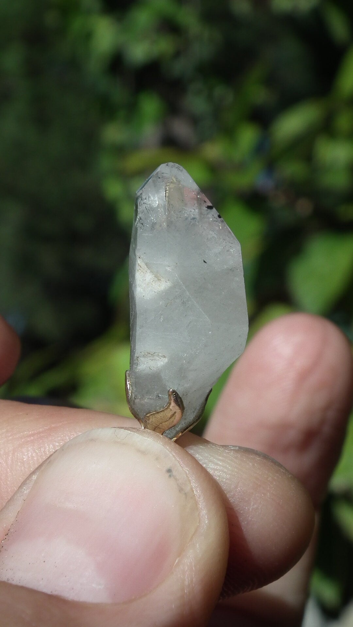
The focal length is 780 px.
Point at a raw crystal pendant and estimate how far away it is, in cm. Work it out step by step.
Position in the image: (181, 302)
Endpoints: (175, 438), (183, 168)
Size in the image = √((183 − 175)² + (438 − 168)²) = 270 px
Physical size ≈ 3.2 cm
Depth = focal length × physical size / size in the image = 780 × 3.2 / 270 = 9.2 cm
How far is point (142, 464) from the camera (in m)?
0.087
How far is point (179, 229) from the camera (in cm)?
9.1
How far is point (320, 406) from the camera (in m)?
0.126
